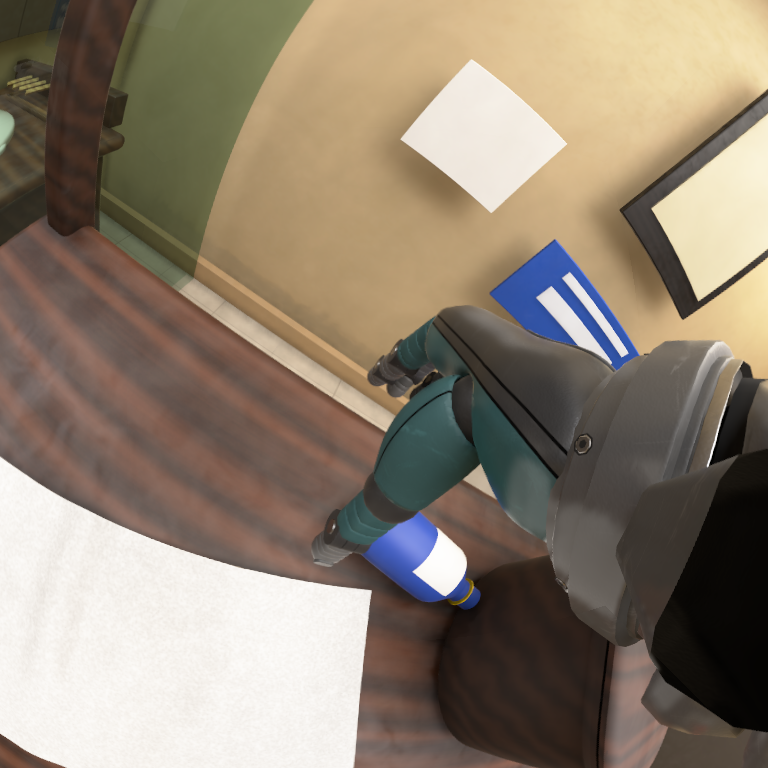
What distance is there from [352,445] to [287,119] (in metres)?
1.020

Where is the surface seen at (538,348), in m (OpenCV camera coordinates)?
(0.038, -0.009, 0.074)

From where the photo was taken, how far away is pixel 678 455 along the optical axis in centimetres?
3.2

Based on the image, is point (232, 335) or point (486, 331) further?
point (232, 335)

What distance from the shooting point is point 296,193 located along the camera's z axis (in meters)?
0.944

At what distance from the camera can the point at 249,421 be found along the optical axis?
0.260 metres

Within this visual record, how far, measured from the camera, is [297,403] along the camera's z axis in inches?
11.65

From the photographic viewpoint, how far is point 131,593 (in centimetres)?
14.0

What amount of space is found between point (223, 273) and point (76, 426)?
116.7cm

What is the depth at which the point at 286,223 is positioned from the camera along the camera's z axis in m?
1.036

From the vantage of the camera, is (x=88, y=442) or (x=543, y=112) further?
(x=543, y=112)

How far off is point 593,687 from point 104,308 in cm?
47.4

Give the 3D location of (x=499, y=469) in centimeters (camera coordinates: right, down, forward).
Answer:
(2.6, 1.9, 7.0)

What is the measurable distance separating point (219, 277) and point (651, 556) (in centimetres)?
137.7

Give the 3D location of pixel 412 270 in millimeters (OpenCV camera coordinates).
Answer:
(97, -385, 1064)

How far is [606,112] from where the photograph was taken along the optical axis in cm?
51.2

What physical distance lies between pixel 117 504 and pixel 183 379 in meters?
0.117

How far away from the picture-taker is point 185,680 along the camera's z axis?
0.127 m

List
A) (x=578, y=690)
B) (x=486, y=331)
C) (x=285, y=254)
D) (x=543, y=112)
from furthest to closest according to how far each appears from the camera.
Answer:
(x=285, y=254) > (x=543, y=112) > (x=578, y=690) > (x=486, y=331)

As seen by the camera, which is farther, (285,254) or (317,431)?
(285,254)

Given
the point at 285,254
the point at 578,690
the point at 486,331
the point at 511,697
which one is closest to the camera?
the point at 486,331

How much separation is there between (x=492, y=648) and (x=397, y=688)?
0.095m

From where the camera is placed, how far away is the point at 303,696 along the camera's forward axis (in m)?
0.163
